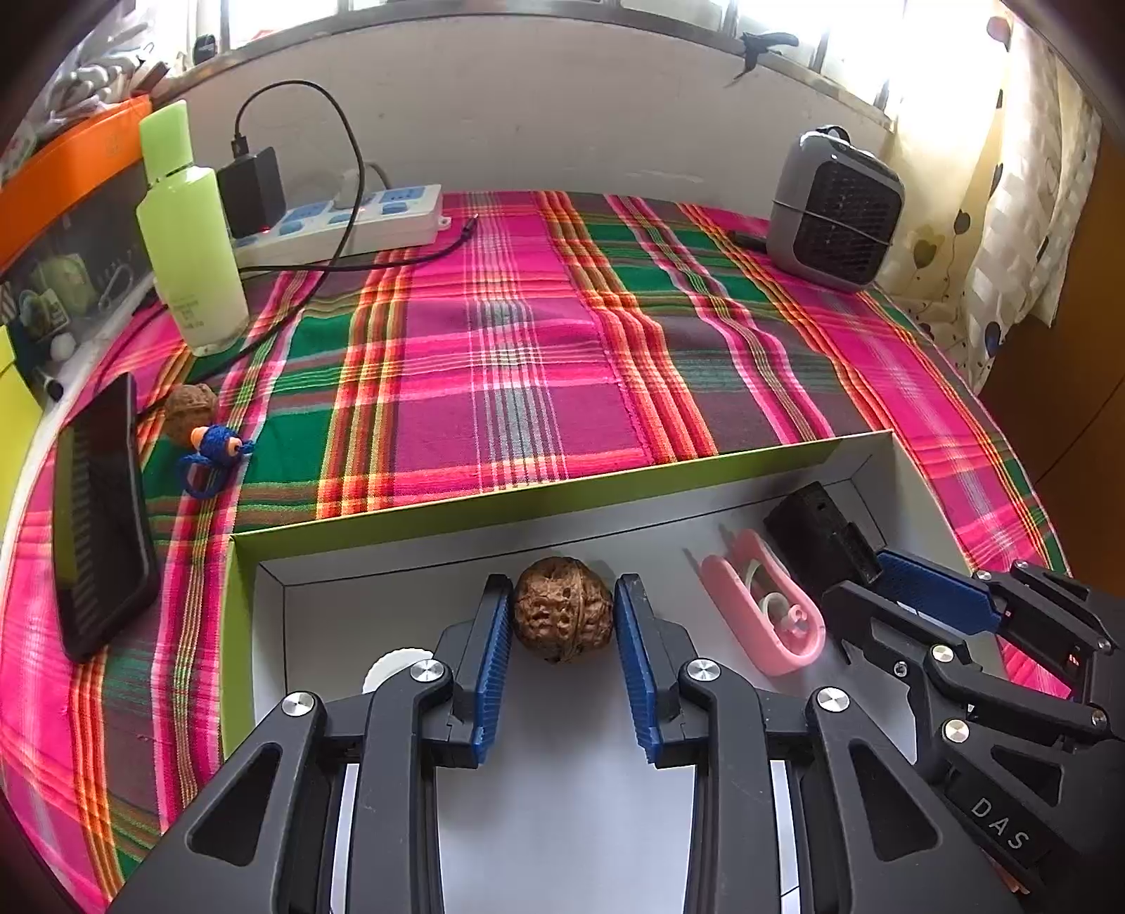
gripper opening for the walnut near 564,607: 2.6 cm
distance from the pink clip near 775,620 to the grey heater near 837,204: 32.0 cm
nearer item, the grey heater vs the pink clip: The pink clip
